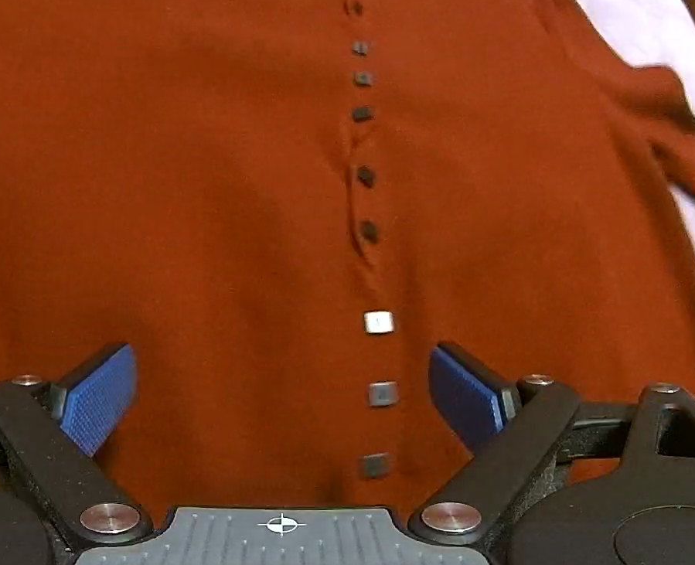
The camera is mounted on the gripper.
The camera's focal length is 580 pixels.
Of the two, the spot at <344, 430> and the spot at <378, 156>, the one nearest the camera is the spot at <344, 430>.
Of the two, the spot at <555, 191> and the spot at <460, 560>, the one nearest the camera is the spot at <460, 560>.
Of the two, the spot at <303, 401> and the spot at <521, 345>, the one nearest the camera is the spot at <303, 401>.
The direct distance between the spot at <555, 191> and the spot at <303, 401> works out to 199 mm.
